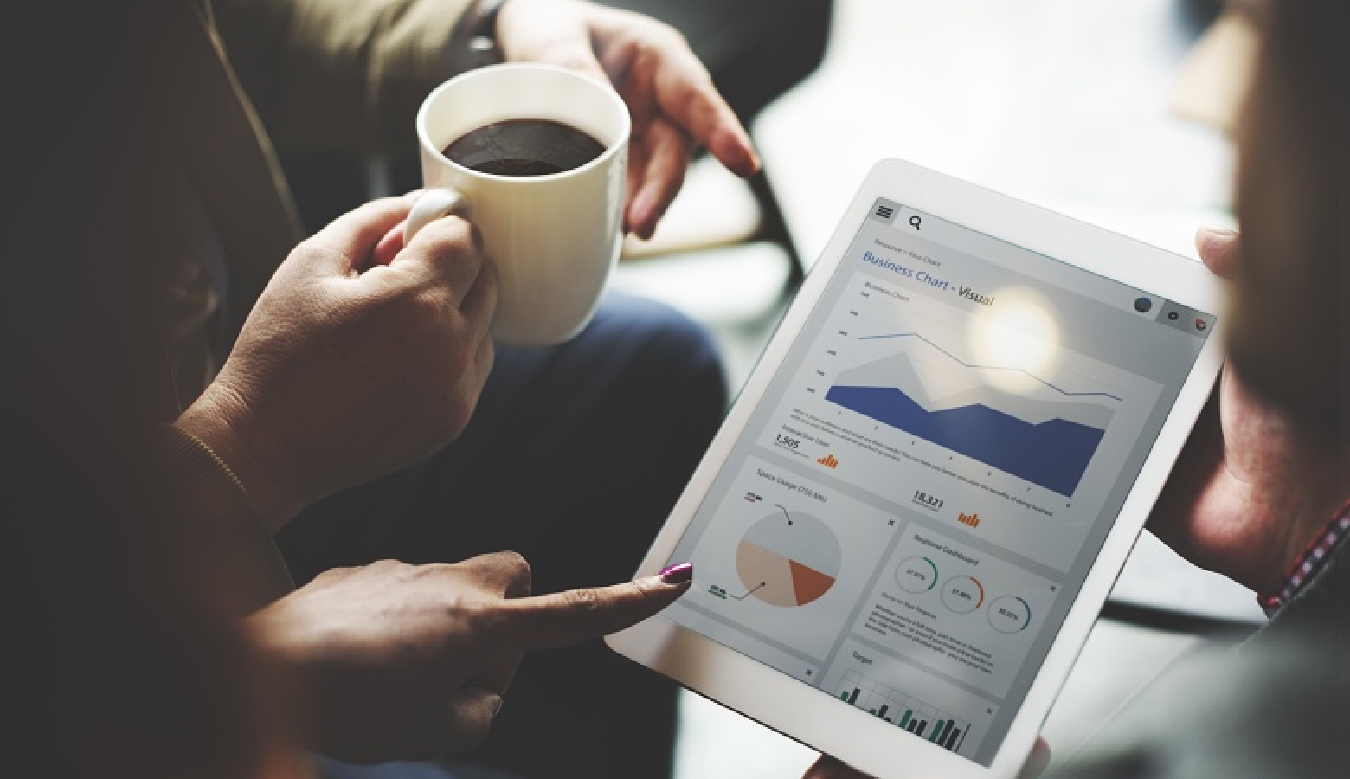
The estimated width of the white ceramic mug seen at (x=532, y=212) is 9 cm.
The white ceramic mug seen at (x=532, y=212) is at a depth of 66 cm.
The physical width of the tablet screen comes out to 14 cm.
